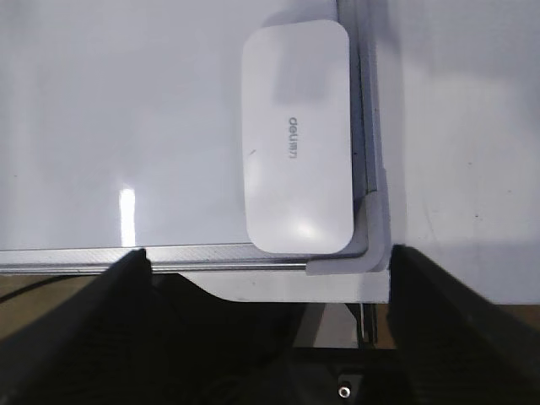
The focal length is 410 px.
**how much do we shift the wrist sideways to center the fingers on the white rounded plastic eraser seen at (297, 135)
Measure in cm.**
right by 1.8cm

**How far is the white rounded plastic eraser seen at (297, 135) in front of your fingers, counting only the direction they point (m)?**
0.118m

